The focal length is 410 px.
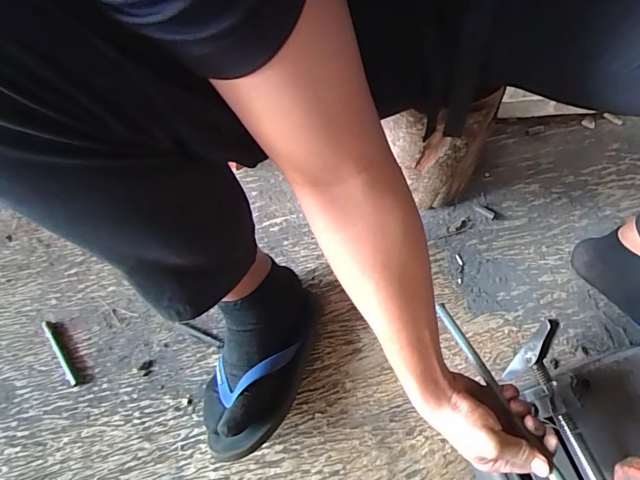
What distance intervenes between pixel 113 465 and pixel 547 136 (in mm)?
825

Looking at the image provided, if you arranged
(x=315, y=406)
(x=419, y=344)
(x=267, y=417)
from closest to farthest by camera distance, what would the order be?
(x=419, y=344)
(x=267, y=417)
(x=315, y=406)

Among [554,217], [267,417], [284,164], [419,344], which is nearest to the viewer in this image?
[284,164]

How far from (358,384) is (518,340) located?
0.237m

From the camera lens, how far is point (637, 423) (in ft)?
1.371

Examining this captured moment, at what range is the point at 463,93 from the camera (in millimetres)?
431

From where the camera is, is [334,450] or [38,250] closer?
[334,450]

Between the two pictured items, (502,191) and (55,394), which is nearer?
(55,394)

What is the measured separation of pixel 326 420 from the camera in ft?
1.750

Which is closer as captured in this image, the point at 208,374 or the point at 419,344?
the point at 419,344

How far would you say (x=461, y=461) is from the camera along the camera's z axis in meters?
0.483

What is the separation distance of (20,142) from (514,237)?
23.57 inches

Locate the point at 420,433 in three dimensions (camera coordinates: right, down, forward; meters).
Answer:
(0.134, 0.256, 0.506)

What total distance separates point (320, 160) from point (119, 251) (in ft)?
0.556

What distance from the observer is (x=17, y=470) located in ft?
1.836

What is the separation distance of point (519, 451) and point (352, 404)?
0.821 ft

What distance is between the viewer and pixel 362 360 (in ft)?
1.851

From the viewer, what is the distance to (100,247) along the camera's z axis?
12.88 inches

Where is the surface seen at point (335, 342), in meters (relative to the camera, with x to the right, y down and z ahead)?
(0.025, 0.149, 0.581)

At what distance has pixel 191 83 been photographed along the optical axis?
258mm

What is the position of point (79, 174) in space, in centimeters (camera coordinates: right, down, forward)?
(-13.6, -3.6, 26.4)

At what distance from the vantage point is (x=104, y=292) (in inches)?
26.11

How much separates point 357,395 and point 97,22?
47.6 centimetres
